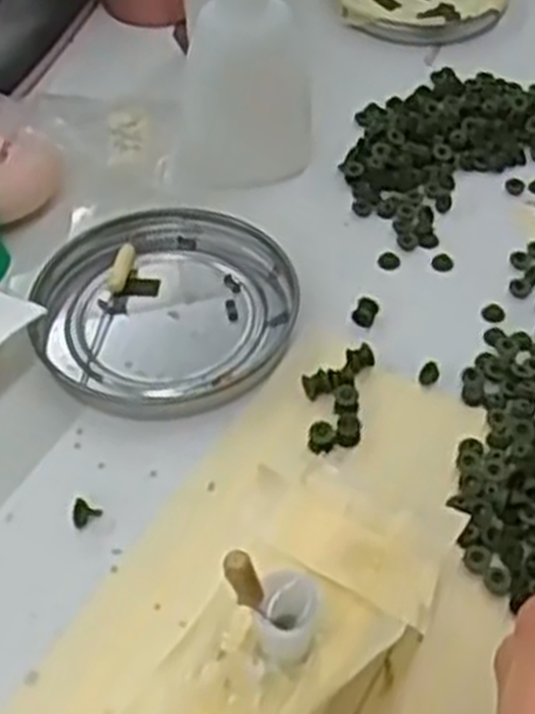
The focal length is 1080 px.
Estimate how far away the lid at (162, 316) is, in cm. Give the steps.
Edges: (29, 299), (299, 299)
Actual span ≈ 8.3 cm
Apparent span = 299 - 29 = 270 px
Distance from the camera = focal length * actual span / apparent span = 1080 * 8.3 / 270 = 33.2 cm
